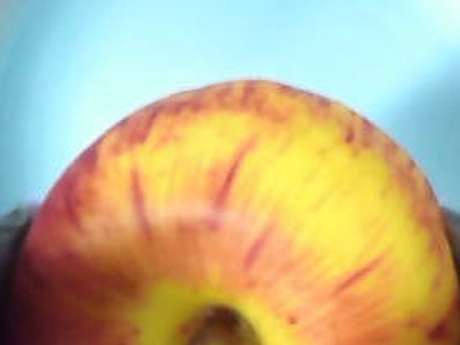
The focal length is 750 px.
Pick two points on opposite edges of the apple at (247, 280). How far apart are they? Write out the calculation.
Actual size ≈ 6.4 cm
Edge pixels: (12, 280), (455, 280)
Size in pixels = 455 - 12 = 443 px
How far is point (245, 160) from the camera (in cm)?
10.0
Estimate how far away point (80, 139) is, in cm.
26.4
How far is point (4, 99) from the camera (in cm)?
25.7
